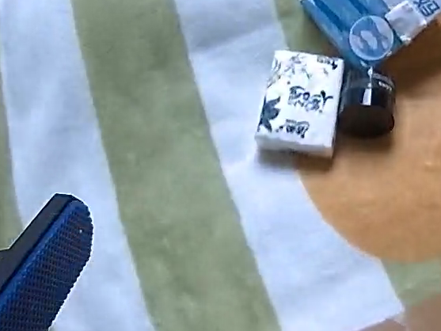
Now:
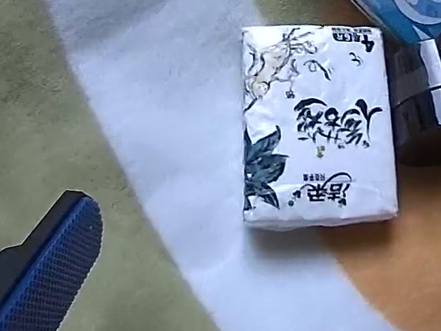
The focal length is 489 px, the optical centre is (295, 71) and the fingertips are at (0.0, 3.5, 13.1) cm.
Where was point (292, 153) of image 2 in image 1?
[283, 109]
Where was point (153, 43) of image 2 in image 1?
[232, 54]
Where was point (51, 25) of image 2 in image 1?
[182, 36]
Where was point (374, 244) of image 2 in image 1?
[320, 168]
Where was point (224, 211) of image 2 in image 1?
[247, 138]
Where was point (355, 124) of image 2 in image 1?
[317, 101]
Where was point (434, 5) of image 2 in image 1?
[372, 50]
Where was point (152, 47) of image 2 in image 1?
[231, 56]
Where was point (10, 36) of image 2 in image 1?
[160, 37]
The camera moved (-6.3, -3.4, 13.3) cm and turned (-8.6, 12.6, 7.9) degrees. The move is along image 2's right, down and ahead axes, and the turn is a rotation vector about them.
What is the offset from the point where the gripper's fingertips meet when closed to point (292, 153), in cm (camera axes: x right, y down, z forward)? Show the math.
Match in image 1: (283, 109)
Lens distortion: small
Corrected for the turn = (283, 109) rotated by (8.6, -12.6, -7.9) degrees = (174, 44)
Disparity in x = 174 - 292 = -118 px
Pixels from centre = 174 - 295 = -121 px
Depth = (focal length * move right - pixels from centre * move ahead) / disparity = (489 * (-6.3) - (-121) * 13.3) / (-118) = (-3080.7 - (-1609.3)) / (-118) = -1471.4 / (-118) = 12.5 cm
Right of the camera = (x - centre x) * depth / focal length = (292 - 295) * 12.5 / 489 = -0.1 cm
Down from the camera = (y - centre y) * depth / focal length = (153 - 71) * 12.5 / 489 = 2.1 cm
Offset = (right, down, depth) - fingertips = (-0.1, 2.1, 12.5) - (0.0, 3.5, 13.1) = (-0.1, -1.4, -0.6) cm
If I closed now, would that point be between the fingertips? maybe
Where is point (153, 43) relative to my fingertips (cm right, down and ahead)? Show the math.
Match in image 1: (232, 54)
Lens distortion: small
Corrected for the turn = (232, 54) rotated by (8.6, -12.6, -7.9) degrees = (109, -6)
Disparity in y = -6 - 43 = -49 px
Pixels from centre = -6 - 71 = -77 px
Depth = (focal length * move down - pixels from centre * move ahead) / disparity = (489 * (-3.4) - (-77) * 13.3) / (-49) = (-1662.6 - (-1024.1)) / (-49) = -638.5 / (-49) = 13.0 cm
Right of the camera = (x - centre x) * depth / focal length = (153 - 295) * 13.0 / 489 = -3.8 cm
Down from the camera = (y - centre y) * depth / focal length = (43 - 71) * 13.0 / 489 = -0.7 cm
Offset = (right, down, depth) - fingertips = (-3.8, -0.7, 13.0) - (0.0, 3.5, 13.1) = (-3.8, -4.2, -0.1) cm
If I closed now, would that point be between the fingertips? no
